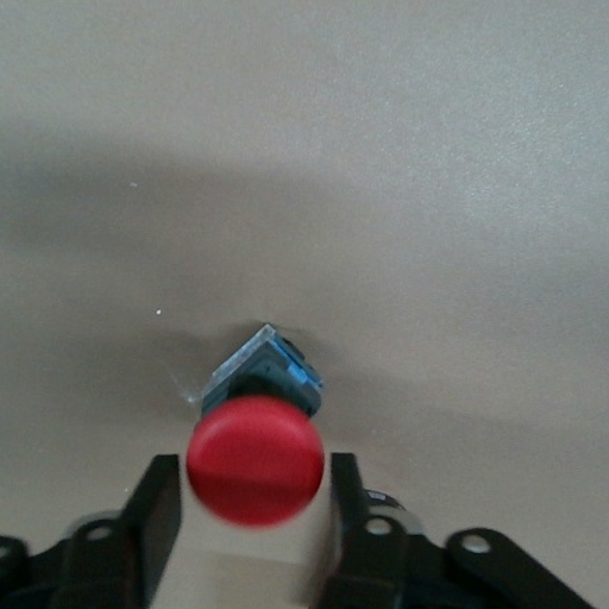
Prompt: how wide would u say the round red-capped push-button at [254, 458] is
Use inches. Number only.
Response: 1.5

